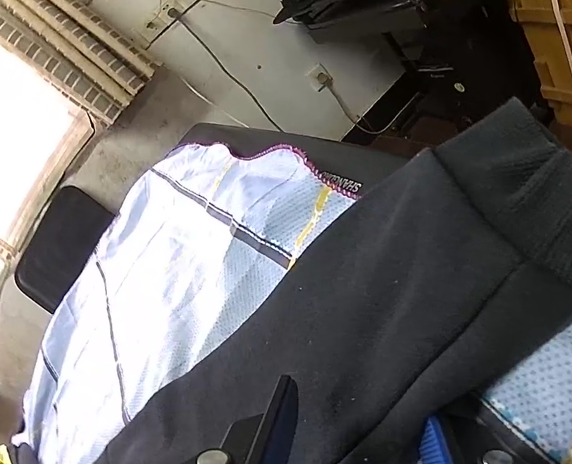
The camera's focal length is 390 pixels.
(1) Which is nearer to us in this shot, the point at [181, 404] or the point at [195, 113]? Tell me briefly.
Solution: The point at [181, 404].
(2) distance from camera to the point at [386, 35]? Tell me briefly.
Solution: About 1349 mm from the camera.
(3) In terms of depth, which comes first from the camera: the point at [73, 260] or the point at [386, 291]? Tell me briefly.
Solution: It looks like the point at [386, 291] is nearer.
(4) What's the distance to the point at [243, 47] from the camera position? Tell me briefly.
Solution: Its depth is about 1266 mm.
